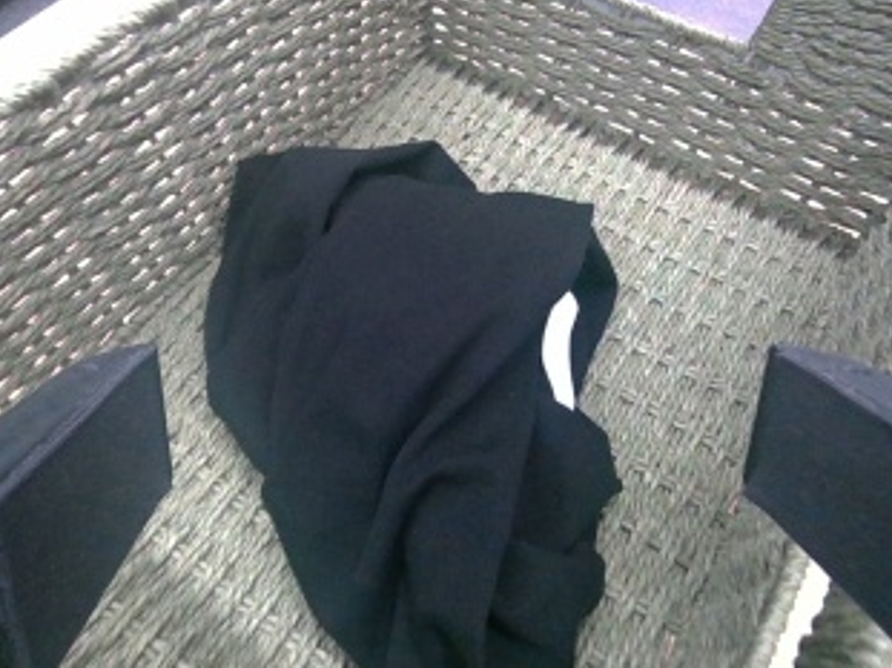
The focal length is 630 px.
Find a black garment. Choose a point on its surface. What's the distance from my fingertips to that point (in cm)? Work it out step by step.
Where the fingertips would meet: at (449, 359), depth ≈ 11.2 cm
Black garment: at (394, 276), depth ≈ 21.7 cm
Forward = object depth - fingertip depth = 21.7 - 11.2 = 10.5 cm
Right of the fingertips ≈ -1.1 cm
Down from the fingertips ≈ -2.3 cm
Total distance = √(forward² + right² + down²) = √(10.5² + (-1.1)² + (-2.3)²) = 10.8 cm
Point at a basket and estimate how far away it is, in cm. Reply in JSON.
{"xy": [787, 161], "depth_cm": 28.6}
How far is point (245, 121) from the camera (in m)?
0.27
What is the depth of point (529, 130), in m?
0.34
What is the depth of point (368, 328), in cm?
20.5
